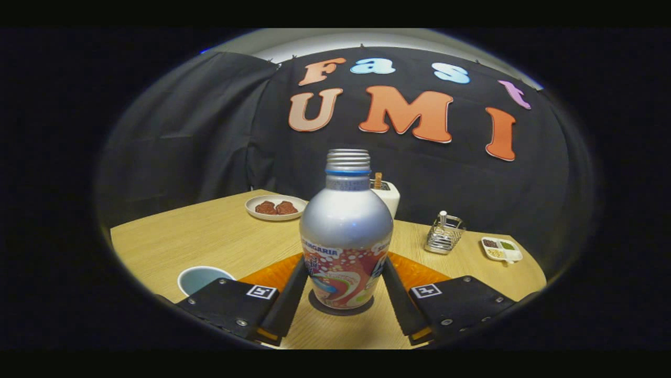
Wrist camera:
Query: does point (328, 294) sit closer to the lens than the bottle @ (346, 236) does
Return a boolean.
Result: false
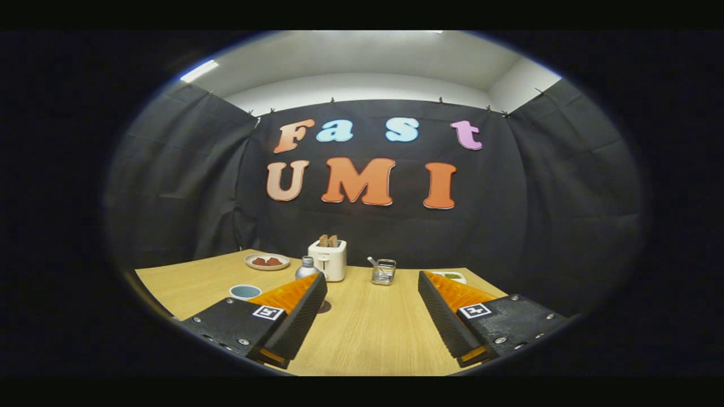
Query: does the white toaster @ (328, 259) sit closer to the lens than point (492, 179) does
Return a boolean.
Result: true
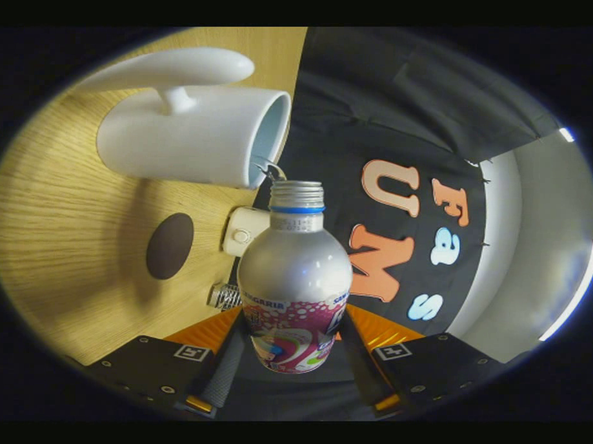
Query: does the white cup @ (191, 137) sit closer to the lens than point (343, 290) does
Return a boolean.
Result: true
